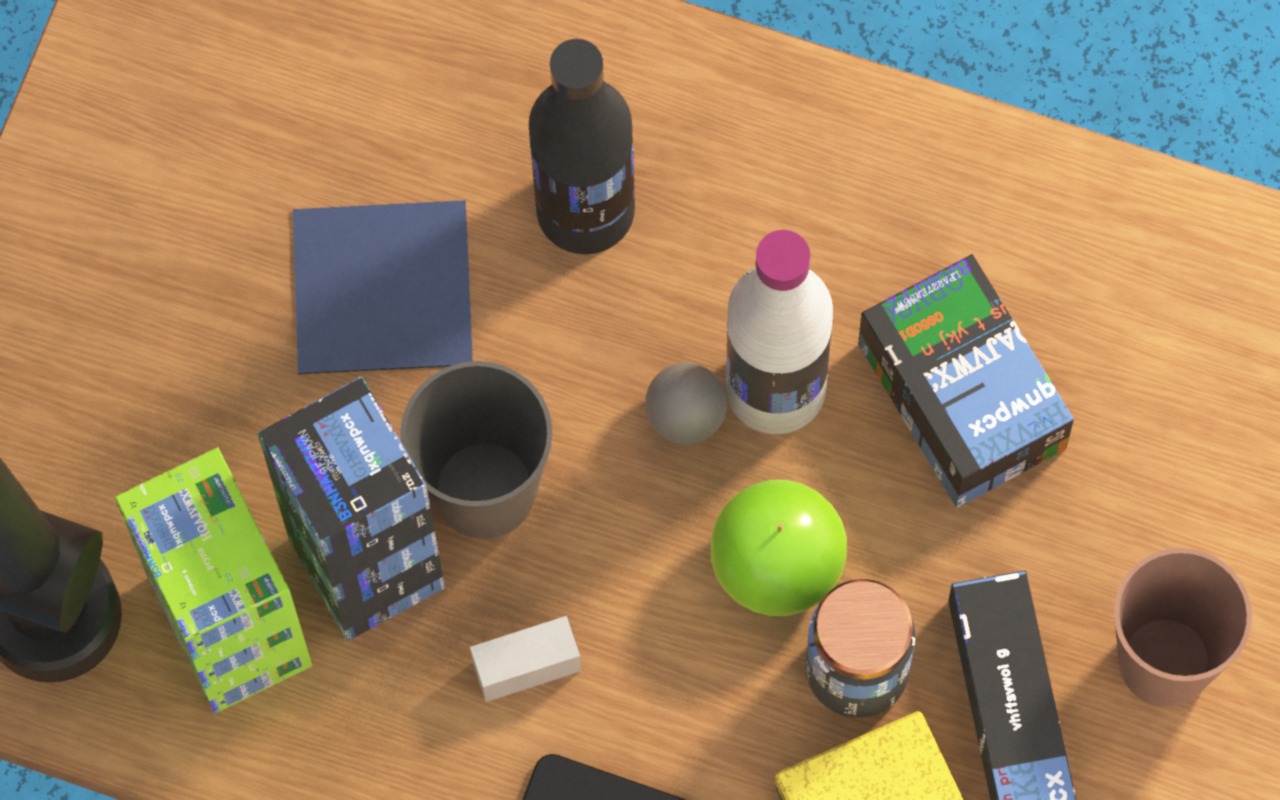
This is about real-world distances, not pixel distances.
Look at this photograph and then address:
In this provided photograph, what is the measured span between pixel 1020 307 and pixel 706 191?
0.665 ft

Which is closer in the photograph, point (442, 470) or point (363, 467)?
point (363, 467)

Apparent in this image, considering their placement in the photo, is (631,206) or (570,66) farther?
(631,206)

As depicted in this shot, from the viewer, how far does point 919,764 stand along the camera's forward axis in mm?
2689

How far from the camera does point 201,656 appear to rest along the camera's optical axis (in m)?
2.613

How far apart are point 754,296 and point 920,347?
154mm

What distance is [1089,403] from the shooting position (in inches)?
109.54

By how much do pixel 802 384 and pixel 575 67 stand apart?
0.784 feet

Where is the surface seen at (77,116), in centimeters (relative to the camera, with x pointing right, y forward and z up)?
(-34.3, 284.6, 17.3)

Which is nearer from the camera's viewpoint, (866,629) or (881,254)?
(866,629)

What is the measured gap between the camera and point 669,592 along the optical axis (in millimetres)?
2749

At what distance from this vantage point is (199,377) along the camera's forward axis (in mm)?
2793

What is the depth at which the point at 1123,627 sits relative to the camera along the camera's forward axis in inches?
105.84

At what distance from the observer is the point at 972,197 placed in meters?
2.824

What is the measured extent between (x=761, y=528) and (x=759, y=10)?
1.231 metres

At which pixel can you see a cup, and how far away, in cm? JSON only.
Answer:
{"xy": [479, 445], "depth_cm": 277.4}

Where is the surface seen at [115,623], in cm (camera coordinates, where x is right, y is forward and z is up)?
(-30.6, 272.4, -13.0)

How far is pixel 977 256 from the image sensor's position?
9.225 ft
